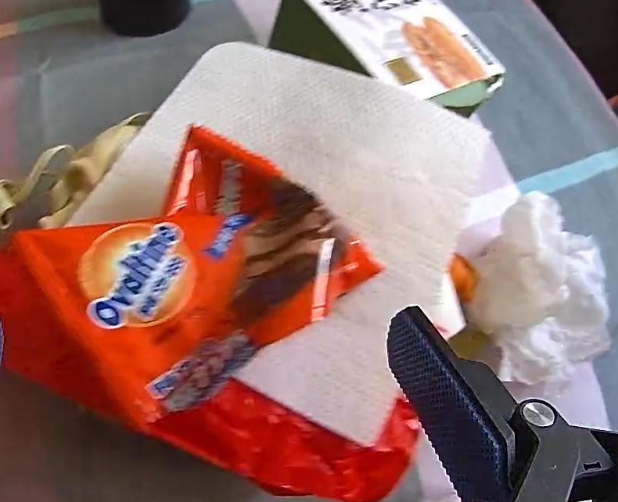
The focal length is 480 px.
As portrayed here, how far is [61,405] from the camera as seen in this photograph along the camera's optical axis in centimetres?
18.4

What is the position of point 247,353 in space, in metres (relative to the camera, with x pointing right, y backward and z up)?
(-0.015, -0.126, -0.027)

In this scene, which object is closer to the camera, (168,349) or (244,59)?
(168,349)

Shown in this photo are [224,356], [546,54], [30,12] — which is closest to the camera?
[224,356]

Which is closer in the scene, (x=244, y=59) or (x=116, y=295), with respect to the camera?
(x=116, y=295)

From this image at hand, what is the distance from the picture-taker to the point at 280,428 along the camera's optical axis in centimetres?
14.2

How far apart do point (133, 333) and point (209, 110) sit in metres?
0.106

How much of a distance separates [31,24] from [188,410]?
277 mm

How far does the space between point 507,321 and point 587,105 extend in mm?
239

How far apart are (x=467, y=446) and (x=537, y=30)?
1.343ft

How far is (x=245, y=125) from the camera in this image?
0.188 metres

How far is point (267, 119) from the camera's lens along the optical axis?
18.9 cm

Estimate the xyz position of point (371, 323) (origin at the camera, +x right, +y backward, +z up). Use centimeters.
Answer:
(2.2, -16.1, -2.4)

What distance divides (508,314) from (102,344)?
0.183m

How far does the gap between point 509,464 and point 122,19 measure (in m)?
0.301

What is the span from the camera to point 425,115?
191 mm

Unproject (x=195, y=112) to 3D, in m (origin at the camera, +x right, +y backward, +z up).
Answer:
(-0.046, -0.190, 0.058)

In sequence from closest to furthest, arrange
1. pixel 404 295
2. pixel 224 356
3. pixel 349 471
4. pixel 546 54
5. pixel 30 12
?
pixel 224 356
pixel 349 471
pixel 404 295
pixel 30 12
pixel 546 54

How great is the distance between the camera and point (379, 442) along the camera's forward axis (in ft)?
0.496

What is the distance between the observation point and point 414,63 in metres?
0.218

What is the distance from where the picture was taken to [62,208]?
175mm

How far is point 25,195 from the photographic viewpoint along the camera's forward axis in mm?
182

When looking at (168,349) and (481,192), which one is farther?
(481,192)
